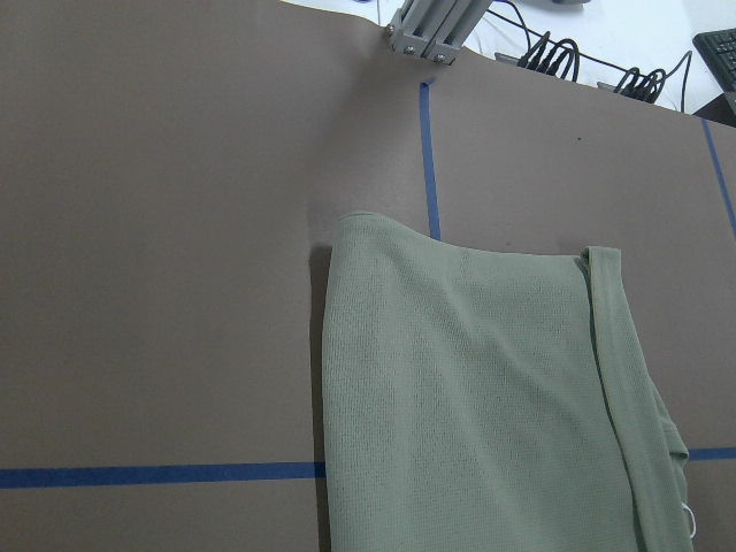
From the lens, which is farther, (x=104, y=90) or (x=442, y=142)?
(x=442, y=142)

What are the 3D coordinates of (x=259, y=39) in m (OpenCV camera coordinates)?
(-0.094, -0.206, 0.459)

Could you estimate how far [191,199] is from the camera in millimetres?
386

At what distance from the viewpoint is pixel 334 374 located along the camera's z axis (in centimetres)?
37.0

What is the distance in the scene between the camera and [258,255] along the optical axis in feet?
1.281

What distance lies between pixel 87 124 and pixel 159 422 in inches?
8.46

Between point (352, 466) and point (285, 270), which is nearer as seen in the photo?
point (352, 466)

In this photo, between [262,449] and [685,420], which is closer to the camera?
[262,449]

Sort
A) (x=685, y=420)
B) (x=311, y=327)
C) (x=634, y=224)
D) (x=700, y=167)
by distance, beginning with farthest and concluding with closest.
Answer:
(x=700, y=167) → (x=634, y=224) → (x=685, y=420) → (x=311, y=327)

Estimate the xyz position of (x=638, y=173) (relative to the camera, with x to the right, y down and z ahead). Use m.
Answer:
(0.297, -0.117, 0.588)

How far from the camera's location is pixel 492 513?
0.384m

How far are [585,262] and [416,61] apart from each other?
0.252 metres

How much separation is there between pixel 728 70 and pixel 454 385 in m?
0.847

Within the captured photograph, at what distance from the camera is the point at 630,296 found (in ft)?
1.705

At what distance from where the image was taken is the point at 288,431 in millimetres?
355

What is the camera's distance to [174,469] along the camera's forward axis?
32.2cm

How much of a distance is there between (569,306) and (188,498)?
34.7cm

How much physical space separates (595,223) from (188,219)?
38.7 cm

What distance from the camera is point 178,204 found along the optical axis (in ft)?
1.251

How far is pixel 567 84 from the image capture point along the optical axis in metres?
0.594

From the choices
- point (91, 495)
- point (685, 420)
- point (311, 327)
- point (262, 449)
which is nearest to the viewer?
point (91, 495)

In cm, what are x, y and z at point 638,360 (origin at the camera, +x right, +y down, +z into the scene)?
(24.2, 7.3, 47.9)

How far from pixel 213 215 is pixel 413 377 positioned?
188mm
